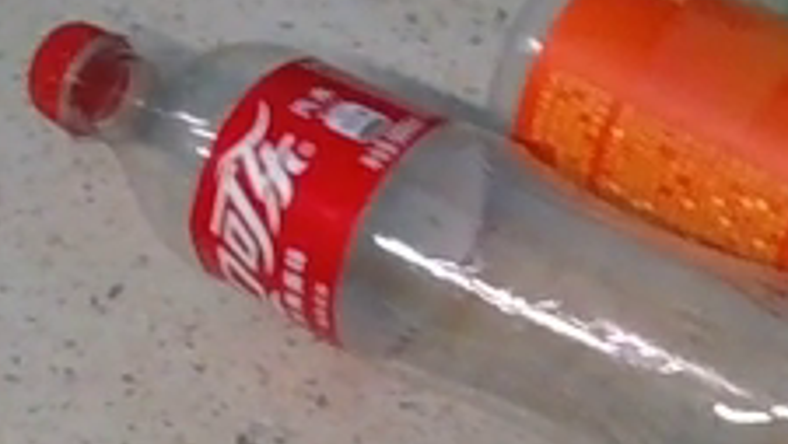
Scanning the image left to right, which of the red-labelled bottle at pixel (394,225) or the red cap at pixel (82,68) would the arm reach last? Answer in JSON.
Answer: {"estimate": "the red-labelled bottle"}
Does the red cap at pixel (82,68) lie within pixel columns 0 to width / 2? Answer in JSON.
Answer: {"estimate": "yes"}
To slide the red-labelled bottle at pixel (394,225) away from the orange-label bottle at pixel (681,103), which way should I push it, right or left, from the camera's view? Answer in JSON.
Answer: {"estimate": "left"}
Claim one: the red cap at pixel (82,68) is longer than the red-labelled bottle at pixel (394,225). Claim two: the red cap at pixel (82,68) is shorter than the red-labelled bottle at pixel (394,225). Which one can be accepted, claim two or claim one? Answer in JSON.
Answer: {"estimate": "claim two"}
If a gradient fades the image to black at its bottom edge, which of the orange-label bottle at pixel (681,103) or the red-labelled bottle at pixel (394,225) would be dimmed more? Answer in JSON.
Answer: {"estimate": "the red-labelled bottle"}
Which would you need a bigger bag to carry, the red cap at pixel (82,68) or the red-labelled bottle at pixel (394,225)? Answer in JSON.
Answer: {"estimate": "the red-labelled bottle"}
